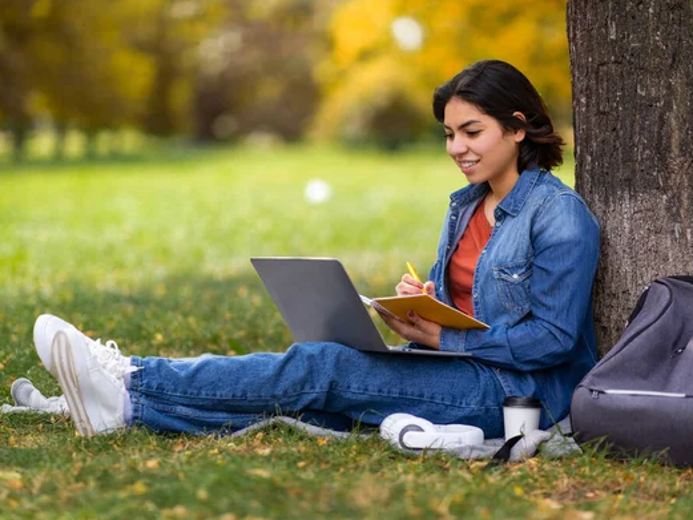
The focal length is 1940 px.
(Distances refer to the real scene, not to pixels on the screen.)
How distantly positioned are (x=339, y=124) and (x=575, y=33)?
5985cm

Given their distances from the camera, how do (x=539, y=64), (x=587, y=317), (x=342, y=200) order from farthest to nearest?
(x=342, y=200)
(x=539, y=64)
(x=587, y=317)

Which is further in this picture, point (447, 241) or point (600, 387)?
point (447, 241)

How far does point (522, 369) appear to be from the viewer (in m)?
6.90

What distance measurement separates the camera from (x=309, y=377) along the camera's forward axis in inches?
273

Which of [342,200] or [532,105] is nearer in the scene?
[532,105]

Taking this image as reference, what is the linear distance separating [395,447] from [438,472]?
545 millimetres

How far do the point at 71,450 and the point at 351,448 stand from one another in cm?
97

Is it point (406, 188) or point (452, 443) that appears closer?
point (452, 443)

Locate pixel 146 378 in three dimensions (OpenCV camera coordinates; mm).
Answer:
(-710, 421, 6884)

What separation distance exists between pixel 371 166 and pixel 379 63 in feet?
12.3

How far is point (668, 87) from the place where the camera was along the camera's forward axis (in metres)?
7.34

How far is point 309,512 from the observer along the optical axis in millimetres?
5160

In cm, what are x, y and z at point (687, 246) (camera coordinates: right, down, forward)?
(130, -5, 739)

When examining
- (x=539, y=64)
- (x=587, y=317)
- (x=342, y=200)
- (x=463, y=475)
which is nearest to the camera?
(x=463, y=475)

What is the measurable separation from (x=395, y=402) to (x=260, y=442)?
526mm

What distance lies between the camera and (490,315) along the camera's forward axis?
7.09 metres

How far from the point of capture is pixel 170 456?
6322mm

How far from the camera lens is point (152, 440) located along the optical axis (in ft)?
22.2

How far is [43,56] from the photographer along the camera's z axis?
48070 millimetres

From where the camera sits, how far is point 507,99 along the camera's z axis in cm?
704

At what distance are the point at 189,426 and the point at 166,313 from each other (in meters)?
5.15

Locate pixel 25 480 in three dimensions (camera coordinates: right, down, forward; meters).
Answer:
(-0.96, 0.66, 5.79)
